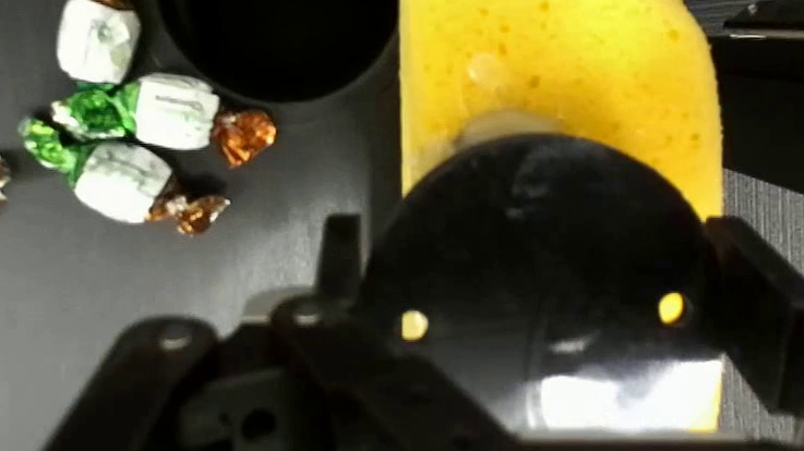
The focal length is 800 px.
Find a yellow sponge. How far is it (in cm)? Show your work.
Pixel: (547, 34)
Edges: (400, 80), (714, 84)
Size in pixels = √((714 - 400)² + (84 - 80)²) = 314 px
True size ≈ 6.6 cm
Depth = focal length · true size / size in pixels = 800 · 6.6 / 314 = 16.8 cm
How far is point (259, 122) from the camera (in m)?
0.238
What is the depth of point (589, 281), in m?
0.144
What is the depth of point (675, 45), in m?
0.168
